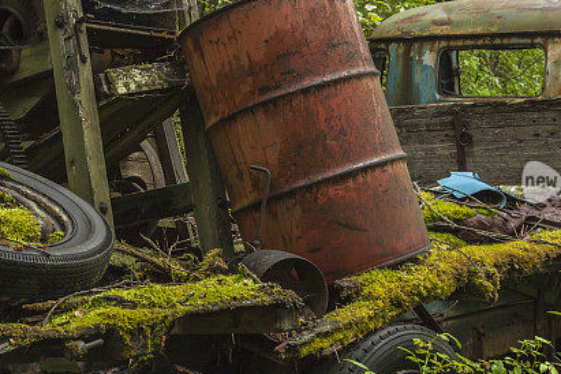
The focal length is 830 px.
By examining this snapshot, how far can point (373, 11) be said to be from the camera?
884 centimetres

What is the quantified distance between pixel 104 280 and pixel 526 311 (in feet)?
8.06

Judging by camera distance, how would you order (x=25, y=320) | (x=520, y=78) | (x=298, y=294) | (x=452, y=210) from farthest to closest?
1. (x=520, y=78)
2. (x=452, y=210)
3. (x=298, y=294)
4. (x=25, y=320)

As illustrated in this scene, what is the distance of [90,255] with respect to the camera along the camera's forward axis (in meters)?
2.91

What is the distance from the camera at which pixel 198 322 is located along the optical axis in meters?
2.78

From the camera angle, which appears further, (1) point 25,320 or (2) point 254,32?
(2) point 254,32

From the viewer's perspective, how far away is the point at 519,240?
441cm

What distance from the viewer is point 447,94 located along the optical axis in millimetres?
6292

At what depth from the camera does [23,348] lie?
2323 millimetres

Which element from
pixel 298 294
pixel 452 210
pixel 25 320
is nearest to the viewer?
pixel 25 320

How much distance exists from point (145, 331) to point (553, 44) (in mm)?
4257

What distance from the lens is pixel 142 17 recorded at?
461 centimetres

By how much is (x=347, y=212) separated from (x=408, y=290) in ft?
1.49

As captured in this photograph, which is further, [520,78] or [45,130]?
[520,78]

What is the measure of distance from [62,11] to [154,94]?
0.60m

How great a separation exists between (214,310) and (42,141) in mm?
2225

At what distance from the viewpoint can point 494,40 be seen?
19.5 ft

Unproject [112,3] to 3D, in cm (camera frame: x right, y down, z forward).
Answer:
(-91, -99, 449)

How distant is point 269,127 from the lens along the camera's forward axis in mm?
3801

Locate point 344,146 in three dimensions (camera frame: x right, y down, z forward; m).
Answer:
(0.30, -0.19, 3.83)

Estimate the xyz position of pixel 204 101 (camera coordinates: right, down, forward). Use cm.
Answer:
(-37, -41, 404)

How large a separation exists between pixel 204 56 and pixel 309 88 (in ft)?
1.82

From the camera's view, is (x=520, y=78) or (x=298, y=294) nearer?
(x=298, y=294)
